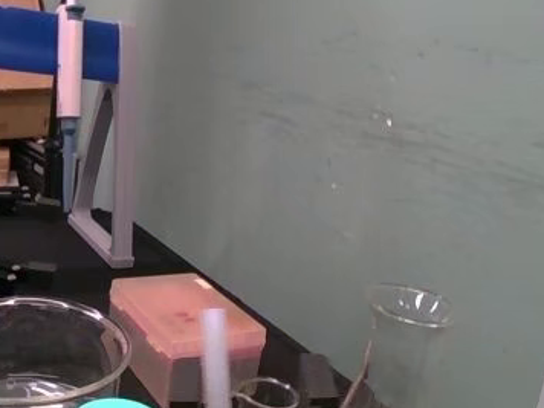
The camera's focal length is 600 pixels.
Q: Quick one: depth of point (320, 156)? (in cm)
A: It's roughly 94.0 centimetres from the lens.
Q: Of point (40, 321) and point (521, 158), which is a longer way from the camera?
A: That would be point (521, 158).
Q: Point (6, 132) vs point (196, 289), which is nearer the lens?
A: Point (196, 289) is closest.
Q: quick check: point (456, 194) or point (262, 97) closer to cam?
A: Looks like point (456, 194).
Q: Kindly provide the distance between point (521, 158) and point (196, 289). (in cm)
A: I'd say 39.7 centimetres.
Q: Straight-line distance, point (40, 321) to point (6, 132)? (in cm)
A: I get 165.1 centimetres.
